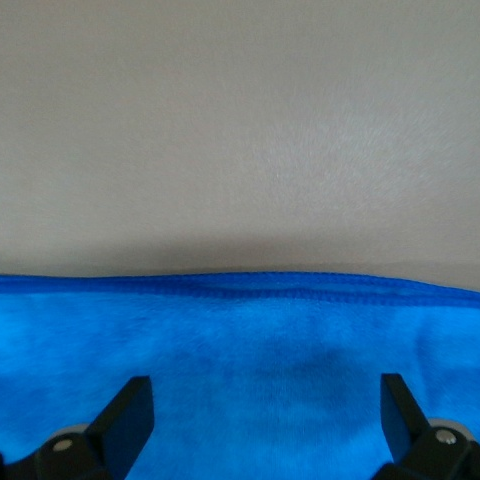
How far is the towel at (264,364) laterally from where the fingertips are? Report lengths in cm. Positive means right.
-0.3
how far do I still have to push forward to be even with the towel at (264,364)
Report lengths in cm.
3.5
